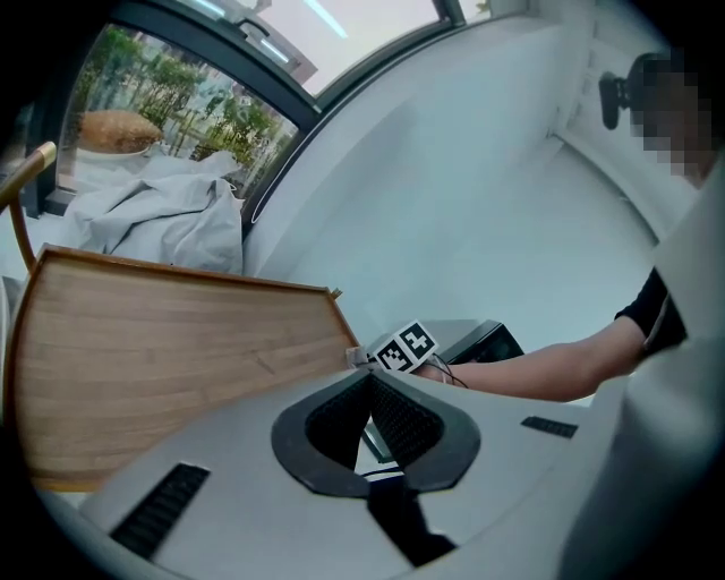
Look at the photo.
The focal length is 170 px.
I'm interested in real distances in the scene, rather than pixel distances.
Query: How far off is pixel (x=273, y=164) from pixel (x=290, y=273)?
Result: 44.2 centimeters
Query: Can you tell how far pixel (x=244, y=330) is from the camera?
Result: 26.0 centimeters
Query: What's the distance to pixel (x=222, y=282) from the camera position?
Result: 27.3 centimeters
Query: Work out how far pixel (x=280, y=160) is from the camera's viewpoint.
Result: 51.7 centimeters
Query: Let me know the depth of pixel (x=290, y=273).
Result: 62.5 centimeters
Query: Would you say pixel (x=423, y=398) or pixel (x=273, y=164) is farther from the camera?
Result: pixel (x=273, y=164)
